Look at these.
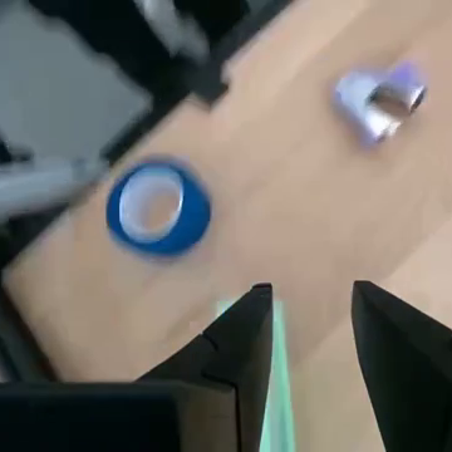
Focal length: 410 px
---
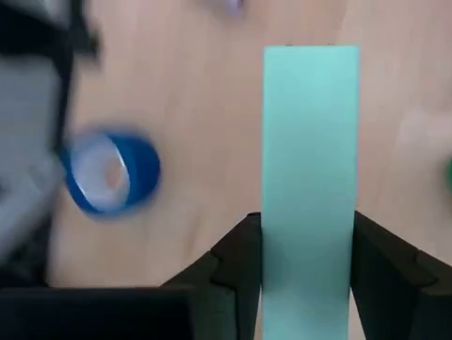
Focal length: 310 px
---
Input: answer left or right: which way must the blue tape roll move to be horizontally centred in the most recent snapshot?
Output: right
